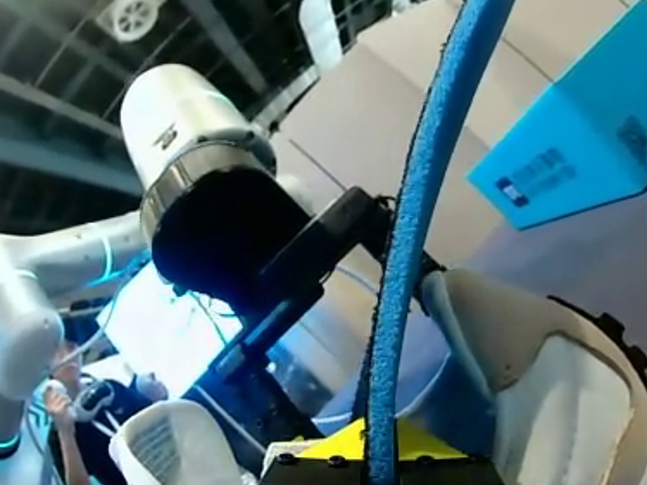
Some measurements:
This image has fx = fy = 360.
Q1. If you stretched a string from the spot at pixel column 278, row 38 straight to the insole at column 437, row 157, how long would it be?
A1. around 18.5 feet

Q2. Say whether the insole at column 437, row 157 is located less than 0.37 feet from the camera that shot this. Return a boolean.
A2. true

Q3. I'd like to know which is nearer the camera: the spot at pixel column 421, row 90 or the spot at pixel column 608, row 100.
A3. the spot at pixel column 608, row 100

Q4. Please tell me whether the spot at pixel column 113, row 157 or the spot at pixel column 485, row 254 is farther from the camera.
A4. the spot at pixel column 113, row 157

Q5. Could you estimate how far the spot at pixel column 119, row 258 is from the camera?
A5. around 1.8 feet

Q6. Quick check: how far is the spot at pixel column 421, row 90 from the spot at pixel column 119, row 258?
A6. around 5.4 feet

Q7. So how far away from us is the spot at pixel column 278, row 38 in this picture?
A7. around 15.7 feet

Q8. Estimate the distance between the camera and the spot at pixel column 285, row 83.
A8. around 18.4 feet

